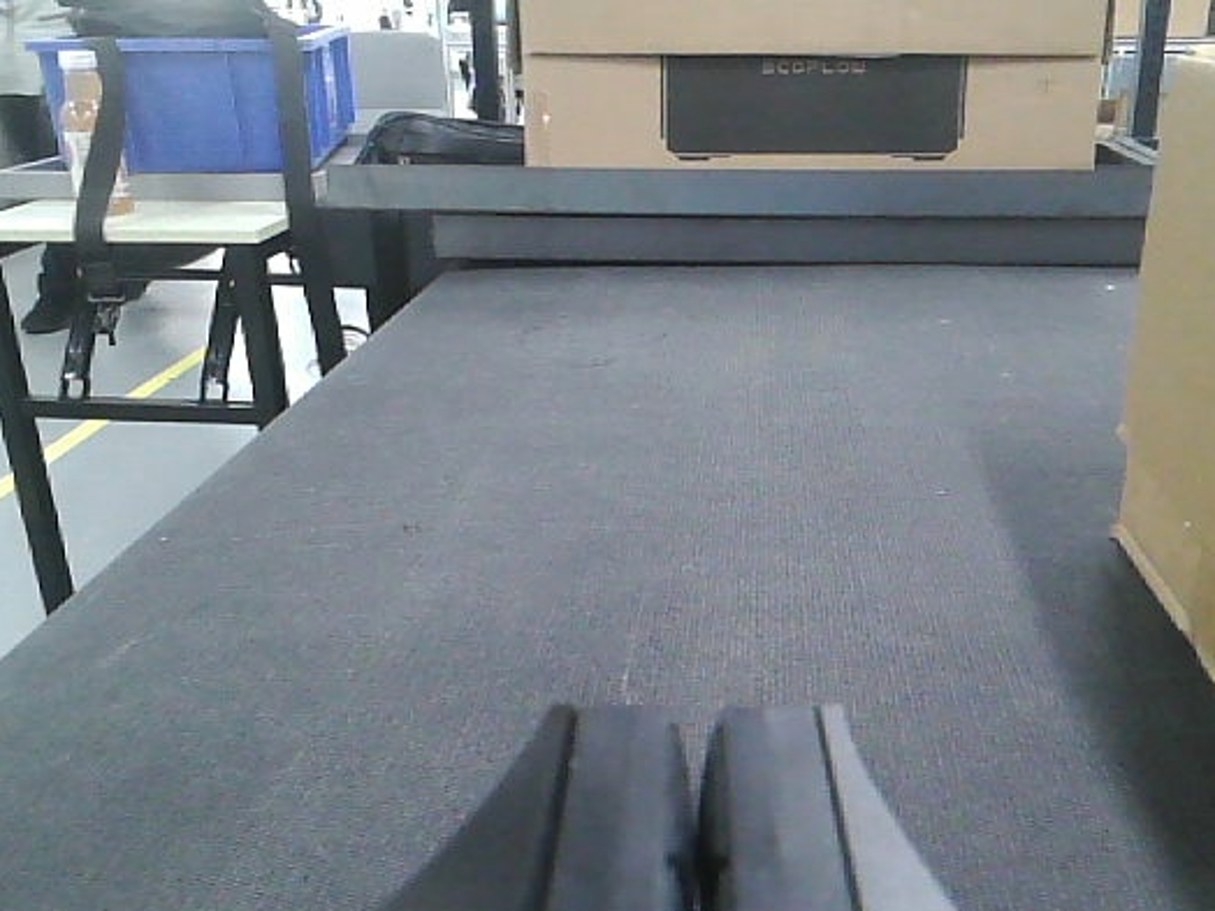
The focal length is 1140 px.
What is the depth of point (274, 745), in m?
0.38
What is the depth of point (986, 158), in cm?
104.3
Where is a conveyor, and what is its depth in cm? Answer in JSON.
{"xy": [655, 525], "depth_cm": 53.4}
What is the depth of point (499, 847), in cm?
8.4
